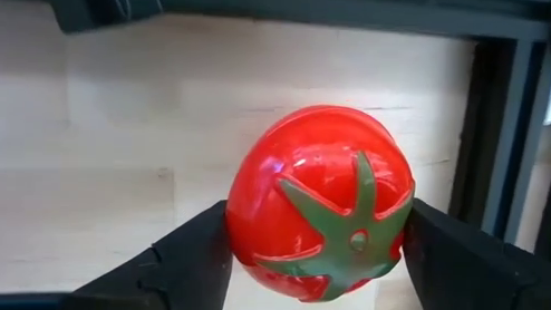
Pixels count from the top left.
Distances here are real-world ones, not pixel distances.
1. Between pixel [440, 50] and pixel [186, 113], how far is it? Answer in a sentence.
I'd say 10.0 centimetres.
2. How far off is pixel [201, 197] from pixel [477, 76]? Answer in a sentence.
That's roughly 11.9 centimetres.
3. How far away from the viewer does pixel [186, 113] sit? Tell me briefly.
12.8 centimetres.
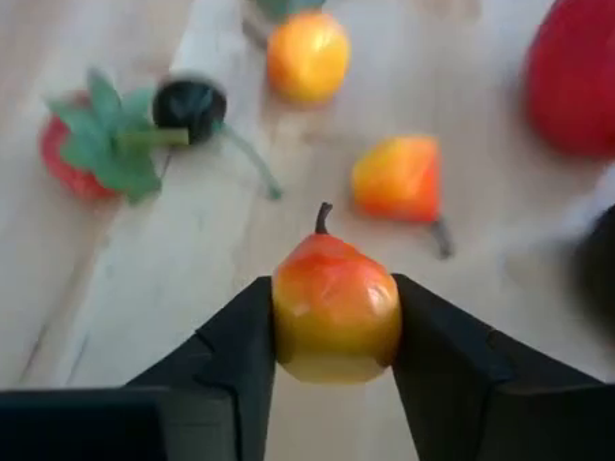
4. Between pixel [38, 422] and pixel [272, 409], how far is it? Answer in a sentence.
I'd say 10.6 centimetres.
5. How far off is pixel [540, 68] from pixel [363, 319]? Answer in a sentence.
That's roughly 14.2 centimetres.
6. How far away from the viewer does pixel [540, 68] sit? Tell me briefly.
17.3 centimetres.
